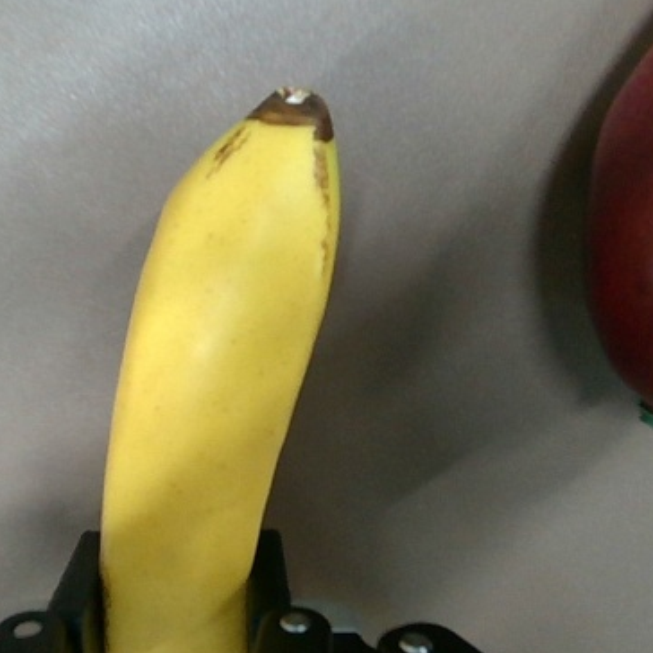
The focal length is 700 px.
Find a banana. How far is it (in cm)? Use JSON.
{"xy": [232, 291], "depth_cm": 12.1}
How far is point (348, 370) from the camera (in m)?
0.16
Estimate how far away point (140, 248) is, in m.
0.15
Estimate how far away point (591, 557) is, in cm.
17.4
